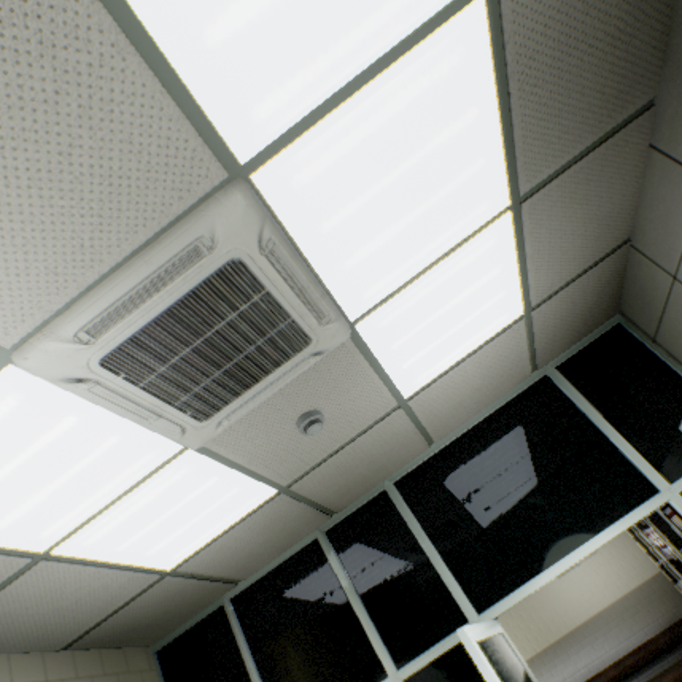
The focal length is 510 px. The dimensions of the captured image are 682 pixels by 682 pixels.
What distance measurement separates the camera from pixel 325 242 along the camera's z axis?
2124mm

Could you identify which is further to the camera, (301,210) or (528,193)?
(528,193)

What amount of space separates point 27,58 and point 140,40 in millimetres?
268

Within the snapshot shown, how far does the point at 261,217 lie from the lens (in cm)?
184

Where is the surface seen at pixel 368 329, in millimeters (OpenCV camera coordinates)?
(144, -42, 2643)

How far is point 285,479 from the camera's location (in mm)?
3288

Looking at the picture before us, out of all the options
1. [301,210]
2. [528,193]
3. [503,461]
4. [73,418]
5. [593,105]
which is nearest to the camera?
[301,210]

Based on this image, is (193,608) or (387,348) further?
(193,608)

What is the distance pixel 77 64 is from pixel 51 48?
6 centimetres

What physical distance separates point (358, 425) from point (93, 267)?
1966 millimetres

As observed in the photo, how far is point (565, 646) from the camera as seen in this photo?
7260 millimetres

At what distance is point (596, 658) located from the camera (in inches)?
277

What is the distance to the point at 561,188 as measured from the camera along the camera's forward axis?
2.63 meters

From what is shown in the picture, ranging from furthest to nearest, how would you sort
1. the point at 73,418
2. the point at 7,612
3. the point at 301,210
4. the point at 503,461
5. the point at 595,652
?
1. the point at 595,652
2. the point at 503,461
3. the point at 7,612
4. the point at 73,418
5. the point at 301,210

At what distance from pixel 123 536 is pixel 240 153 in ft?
7.37

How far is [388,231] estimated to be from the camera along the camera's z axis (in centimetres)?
225

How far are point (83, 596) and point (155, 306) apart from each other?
91.5 inches

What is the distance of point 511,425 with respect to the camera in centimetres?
396

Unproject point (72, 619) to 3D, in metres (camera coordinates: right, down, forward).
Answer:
(-1.76, 1.83, 3.19)

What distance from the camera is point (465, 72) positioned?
192 cm

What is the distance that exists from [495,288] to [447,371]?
2.23ft

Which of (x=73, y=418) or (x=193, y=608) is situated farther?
(x=193, y=608)

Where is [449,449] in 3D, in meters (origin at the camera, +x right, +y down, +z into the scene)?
(0.89, 0.90, 4.06)
